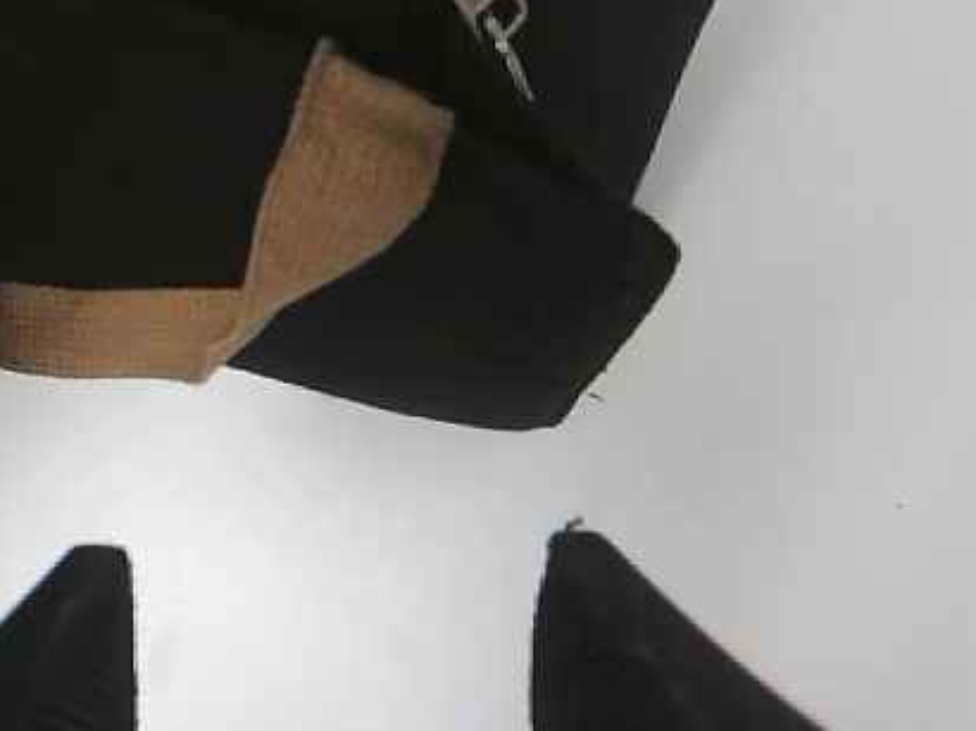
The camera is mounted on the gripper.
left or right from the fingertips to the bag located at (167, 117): left
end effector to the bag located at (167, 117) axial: 0.083 m
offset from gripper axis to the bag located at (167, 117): 0.024 m left and 0.037 m up
